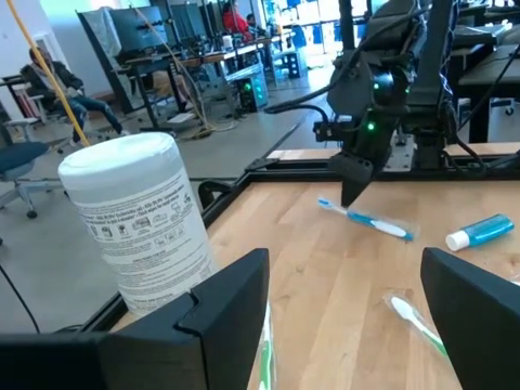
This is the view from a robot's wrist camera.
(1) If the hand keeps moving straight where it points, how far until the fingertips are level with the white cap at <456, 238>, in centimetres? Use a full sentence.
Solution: The white cap at <456, 238> lies ahead of the gripper tips, along the gripper axis, by 30.9 centimetres.
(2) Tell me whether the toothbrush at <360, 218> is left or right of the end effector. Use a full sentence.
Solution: The lateral correction needed for the toothbrush at <360, 218> is to the right.
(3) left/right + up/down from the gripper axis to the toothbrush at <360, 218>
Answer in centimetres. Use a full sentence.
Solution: The alignment correction needed for the toothbrush at <360, 218> in the gripper's frame is 6.4 centimetres right and 16.1 centimetres down.
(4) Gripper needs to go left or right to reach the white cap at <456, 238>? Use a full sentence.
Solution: In this image, the white cap at <456, 238> sits on the gripper's right.
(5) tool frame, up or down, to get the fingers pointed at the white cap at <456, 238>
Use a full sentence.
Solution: In the gripper frame, pointing straight at the white cap at <456, 238> requires the gripper to move down.
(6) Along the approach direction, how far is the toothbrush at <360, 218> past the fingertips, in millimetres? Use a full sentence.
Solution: Along the gripper's pointing direction, the toothbrush at <360, 218> lies ahead of the fingertips by 408 millimetres.
